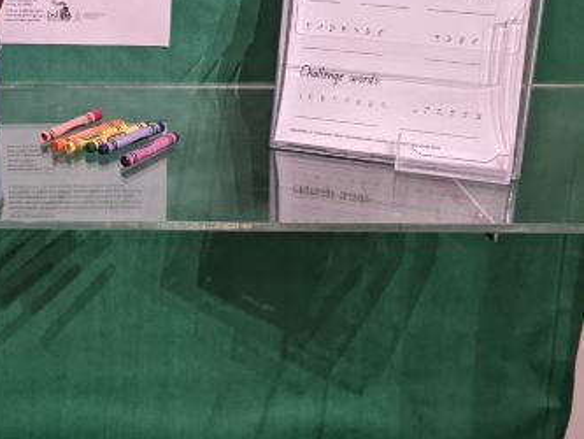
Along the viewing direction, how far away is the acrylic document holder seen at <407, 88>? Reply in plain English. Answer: The acrylic document holder seen at <407, 88> lies at roughly 170.1 cm from the camera.
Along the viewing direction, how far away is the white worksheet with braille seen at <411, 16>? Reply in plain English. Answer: The white worksheet with braille seen at <411, 16> lies at roughly 170.0 cm from the camera.
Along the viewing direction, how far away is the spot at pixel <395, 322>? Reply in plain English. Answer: The spot at pixel <395, 322> lies at roughly 196.7 cm from the camera.
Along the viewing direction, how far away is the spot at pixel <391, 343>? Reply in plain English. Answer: The spot at pixel <391, 343> lies at roughly 197.6 cm from the camera.
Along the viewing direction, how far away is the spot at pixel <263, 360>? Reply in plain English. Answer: The spot at pixel <263, 360> lies at roughly 198.5 cm from the camera.
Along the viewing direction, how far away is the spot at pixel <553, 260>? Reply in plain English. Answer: The spot at pixel <553, 260> lies at roughly 193.7 cm from the camera.
